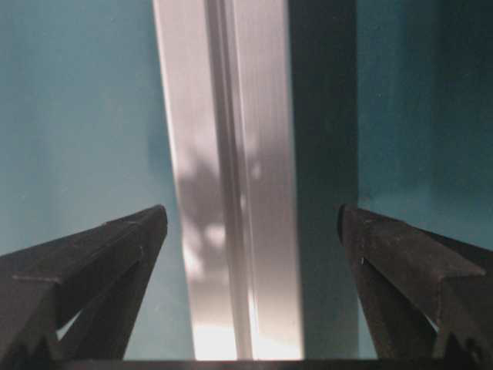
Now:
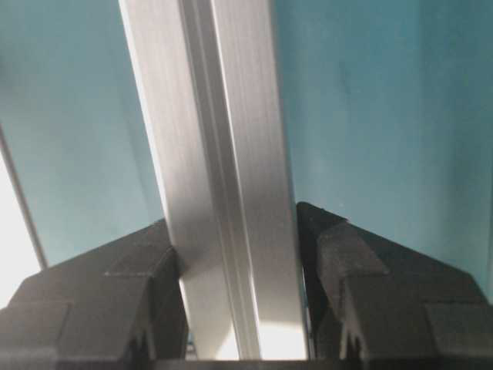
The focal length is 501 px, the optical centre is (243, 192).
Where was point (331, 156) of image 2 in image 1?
out of view
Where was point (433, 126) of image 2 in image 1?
out of view
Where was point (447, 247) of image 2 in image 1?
out of view
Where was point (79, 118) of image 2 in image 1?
out of view
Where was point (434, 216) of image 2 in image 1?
out of view
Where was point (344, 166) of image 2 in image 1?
out of view
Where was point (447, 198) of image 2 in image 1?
out of view
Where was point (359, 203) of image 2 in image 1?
out of view
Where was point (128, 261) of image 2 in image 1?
on the gripper
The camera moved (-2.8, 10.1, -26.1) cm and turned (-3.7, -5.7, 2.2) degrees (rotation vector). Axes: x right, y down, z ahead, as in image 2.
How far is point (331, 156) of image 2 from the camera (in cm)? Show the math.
Same point in image 1: out of view, so can't triangulate
Estimated depth: about 45.9 cm
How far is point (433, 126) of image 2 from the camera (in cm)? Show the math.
Same point in image 1: out of view, so can't triangulate
Estimated depth: about 43.5 cm
